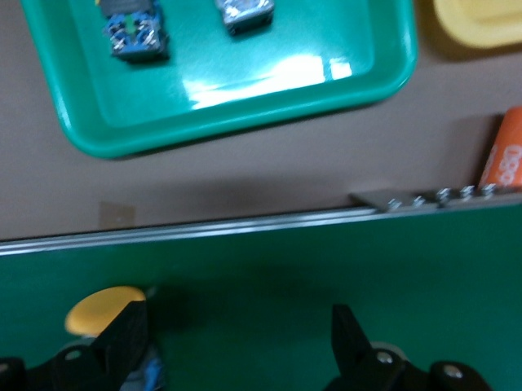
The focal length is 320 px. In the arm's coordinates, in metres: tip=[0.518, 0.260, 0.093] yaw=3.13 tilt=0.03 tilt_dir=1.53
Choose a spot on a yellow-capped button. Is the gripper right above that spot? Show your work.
Yellow-capped button: at (99, 312)
Where the gripper would land: (244, 288)
Error right in the picture ≈ -0.077 m
Error up in the picture ≈ -0.002 m
Picture right, in the arm's axes = (cos(yaw), sin(yaw)) = (cos(3.13), sin(3.13)) = (-1.000, 0.012)
Picture up, in the arm's axes = (-sin(yaw), cos(yaw)) = (-0.012, -1.000)
Move = error right × picture right + error up × picture up = -0.077 × (-1.000, 0.012) + (-0.002) × (-0.012, -1.000) = (0.077, 0.001) m
Goal = tip + move = (0.518, 0.260) + (0.077, 0.001) = (0.595, 0.261) m
Distance to move = √(0.077² + 0.001²) = 0.077 m
Lined up (within 0.02 m)? 0.077 ≥ 0.02, so no
